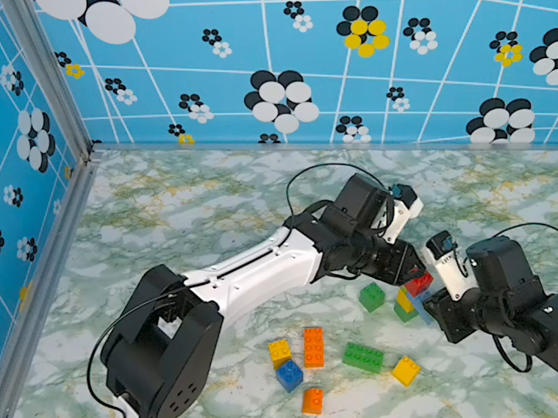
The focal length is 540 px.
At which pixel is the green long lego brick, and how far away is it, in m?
(356, 355), 0.901 m
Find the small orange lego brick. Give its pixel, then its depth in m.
(313, 400), 0.849 m
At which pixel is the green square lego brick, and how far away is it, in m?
(372, 297), 0.954 m
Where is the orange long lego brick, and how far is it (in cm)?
(314, 340), 92.3 cm
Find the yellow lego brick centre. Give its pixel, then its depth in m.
(405, 372), 0.885 m
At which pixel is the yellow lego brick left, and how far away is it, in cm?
(279, 352), 88.8 cm
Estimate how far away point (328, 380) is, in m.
0.895
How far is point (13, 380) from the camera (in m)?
0.918
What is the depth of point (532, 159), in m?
1.206
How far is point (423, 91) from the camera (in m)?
1.166
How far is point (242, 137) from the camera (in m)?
1.255
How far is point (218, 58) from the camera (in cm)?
110.1
